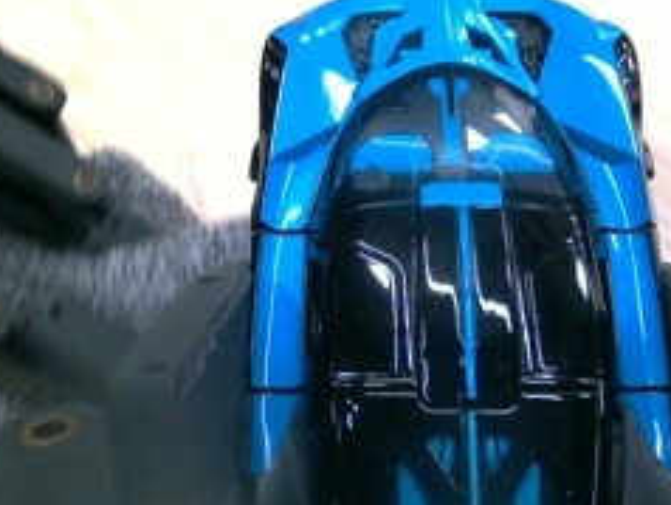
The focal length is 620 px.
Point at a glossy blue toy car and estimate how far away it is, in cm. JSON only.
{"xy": [466, 410], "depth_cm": 7.8}
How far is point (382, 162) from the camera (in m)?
0.087
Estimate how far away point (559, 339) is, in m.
0.080
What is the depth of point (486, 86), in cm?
9.3
